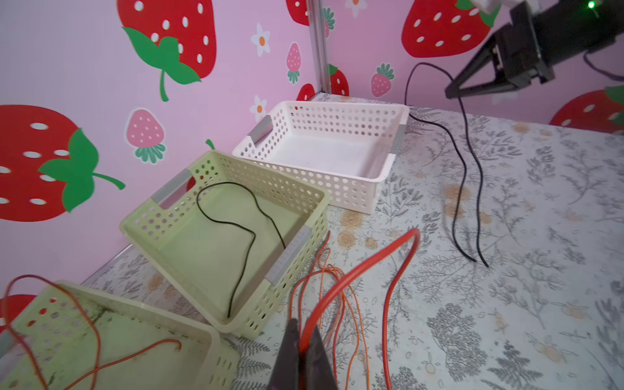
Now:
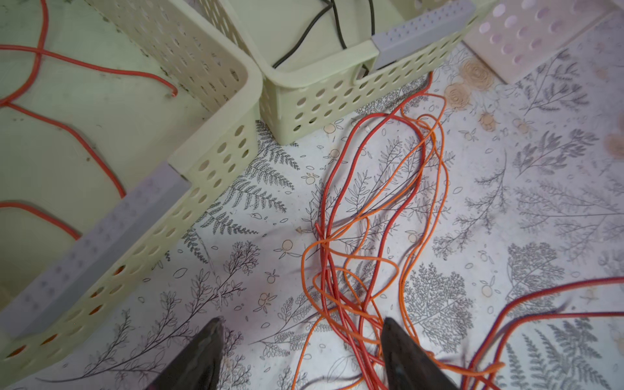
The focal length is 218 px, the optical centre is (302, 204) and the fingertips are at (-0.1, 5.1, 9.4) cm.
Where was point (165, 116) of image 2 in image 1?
[177, 364]
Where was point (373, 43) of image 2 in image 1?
[267, 280]
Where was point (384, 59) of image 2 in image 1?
[276, 281]
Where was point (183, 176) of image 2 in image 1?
out of view
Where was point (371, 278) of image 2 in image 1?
out of view
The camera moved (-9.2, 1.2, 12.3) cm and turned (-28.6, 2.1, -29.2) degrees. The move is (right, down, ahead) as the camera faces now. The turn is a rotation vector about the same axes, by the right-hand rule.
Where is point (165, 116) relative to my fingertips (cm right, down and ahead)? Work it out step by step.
Match in image 1: (177, 364)
Lens distortion: small, but non-square pixels can throw off triangulation
Estimated depth ≈ 19.0 cm
Right of the camera ≈ -11.9 cm
Down from the camera ≈ -7.1 cm
From the fingertips = (right, down, depth) - fingertips = (-11.9, -7.1, 19.0) - (-0.1, 5.1, 9.4) = (-11.8, -12.2, 9.6) cm
Is that point where the fingertips would close? no
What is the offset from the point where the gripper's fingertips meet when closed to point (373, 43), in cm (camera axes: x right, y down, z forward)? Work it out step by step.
Match in image 1: (267, 280)
Lens distortion: small
Corrected for the turn = (267, 280) rotated by (28.6, -2.1, 29.2) degrees = (255, 144)
Disparity in x = 255 - 373 = -118 px
Pixels from centre = 255 - 302 = -47 px
Depth = (focal length * move right - pixels from centre * move ahead) / disparity = (218 * (-9.2) - (-47) * 12.3) / (-118) = (-2005.6 - (-578.1)) / (-118) = -1427.5 / (-118) = 12.1 cm
Right of the camera ≈ 3.9 cm
Down from the camera ≈ -8.4 cm
From the fingertips = (right, down, depth) - fingertips = (3.9, -8.4, 12.1) - (-0.1, 5.1, 9.4) = (4.0, -13.5, 2.7) cm
Is that point where the fingertips would close? no
